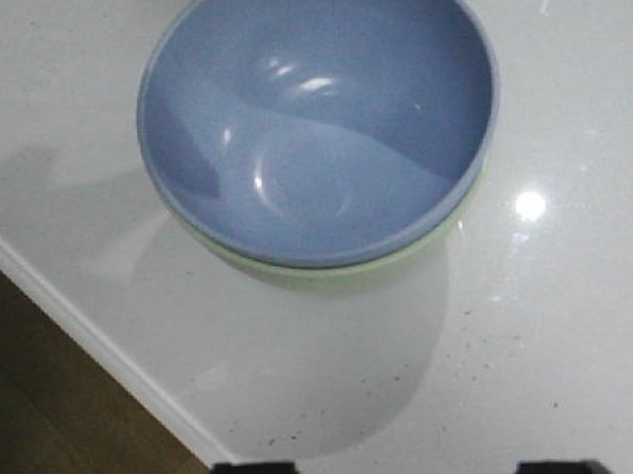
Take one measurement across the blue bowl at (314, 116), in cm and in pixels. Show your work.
Actual size ≈ 13.2 cm
Edge pixels: (137, 117), (492, 117)
Apparent size = 492 − 137 = 355 px
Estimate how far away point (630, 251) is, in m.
0.331
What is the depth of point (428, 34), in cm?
30.9
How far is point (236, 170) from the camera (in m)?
0.324
